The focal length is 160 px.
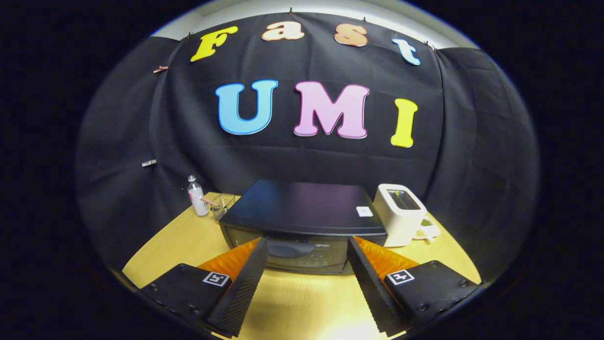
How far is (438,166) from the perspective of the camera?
2.586 ft

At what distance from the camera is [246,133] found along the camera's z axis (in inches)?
31.18

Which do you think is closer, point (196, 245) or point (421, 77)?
point (196, 245)

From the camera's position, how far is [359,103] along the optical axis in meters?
0.730

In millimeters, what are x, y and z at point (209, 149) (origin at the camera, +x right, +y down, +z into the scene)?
(-517, -138, 793)

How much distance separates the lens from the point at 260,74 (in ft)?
2.262

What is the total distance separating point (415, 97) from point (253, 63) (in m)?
0.957

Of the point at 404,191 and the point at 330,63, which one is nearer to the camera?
the point at 404,191

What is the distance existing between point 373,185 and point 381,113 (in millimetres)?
474

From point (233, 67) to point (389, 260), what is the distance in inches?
41.23

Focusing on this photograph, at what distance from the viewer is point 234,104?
2.430 feet

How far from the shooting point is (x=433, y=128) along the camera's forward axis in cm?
74.5

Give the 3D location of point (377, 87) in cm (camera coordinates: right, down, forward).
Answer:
(40.6, -52.3, 69.4)

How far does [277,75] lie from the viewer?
69.3 cm

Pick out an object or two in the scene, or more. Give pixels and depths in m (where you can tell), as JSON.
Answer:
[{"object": "wire rack", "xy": [222, 204]}, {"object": "black toaster oven", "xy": [302, 208], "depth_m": 0.311}, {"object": "wooden table", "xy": [184, 240], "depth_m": 0.378}, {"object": "small clear bottle", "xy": [197, 196]}, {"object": "white pop-up toaster", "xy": [400, 213]}]

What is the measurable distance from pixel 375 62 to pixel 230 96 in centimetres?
84.0

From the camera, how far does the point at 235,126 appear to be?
0.779m

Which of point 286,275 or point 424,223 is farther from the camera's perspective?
point 424,223
